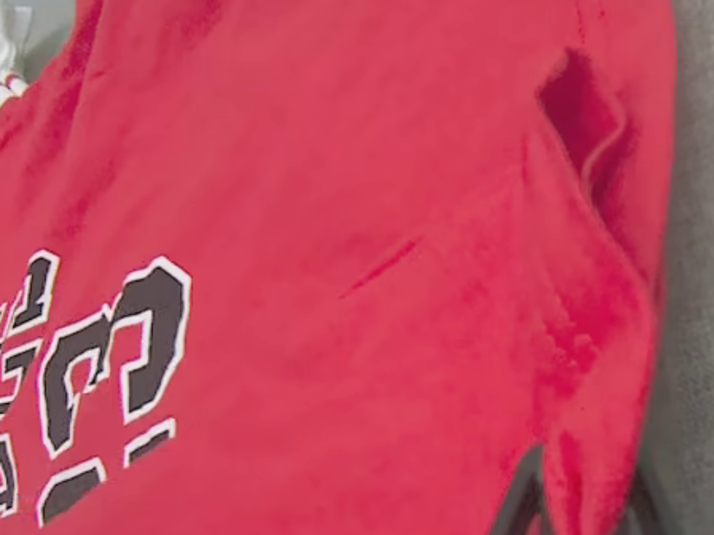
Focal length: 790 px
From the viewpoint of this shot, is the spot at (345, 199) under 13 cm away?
No.

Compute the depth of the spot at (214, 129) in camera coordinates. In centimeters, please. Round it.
Roughly 24 cm.

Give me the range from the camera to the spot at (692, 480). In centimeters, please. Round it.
11 cm or so.

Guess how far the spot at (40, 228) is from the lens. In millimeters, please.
Roughly 308 mm from the viewpoint.

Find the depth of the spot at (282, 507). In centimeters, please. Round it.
It's roughly 16 cm from the lens.

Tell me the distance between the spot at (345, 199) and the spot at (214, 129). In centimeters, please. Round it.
Just about 7 cm.

